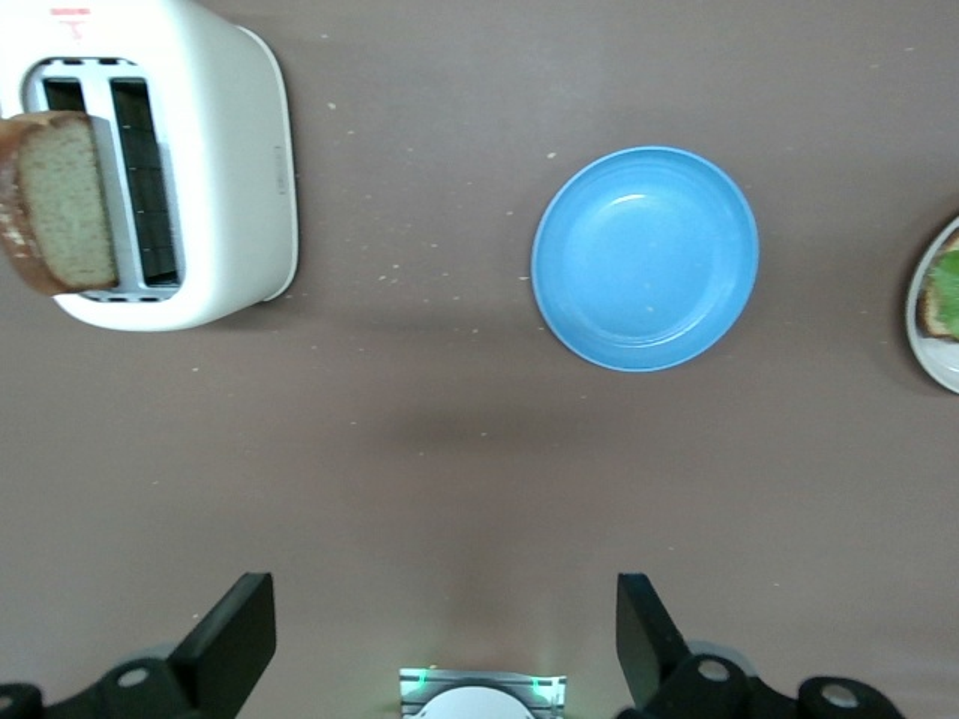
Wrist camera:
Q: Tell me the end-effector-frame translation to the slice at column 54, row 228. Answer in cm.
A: left by 24.1 cm / up by 12.7 cm / forward by 18.3 cm
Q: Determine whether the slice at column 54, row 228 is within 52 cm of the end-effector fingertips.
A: yes
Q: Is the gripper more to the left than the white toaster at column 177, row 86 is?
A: no
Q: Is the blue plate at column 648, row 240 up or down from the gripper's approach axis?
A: up
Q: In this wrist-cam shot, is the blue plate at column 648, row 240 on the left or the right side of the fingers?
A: right
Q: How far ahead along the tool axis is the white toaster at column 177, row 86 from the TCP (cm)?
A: 21.0 cm
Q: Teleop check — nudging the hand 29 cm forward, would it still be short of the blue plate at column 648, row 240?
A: yes
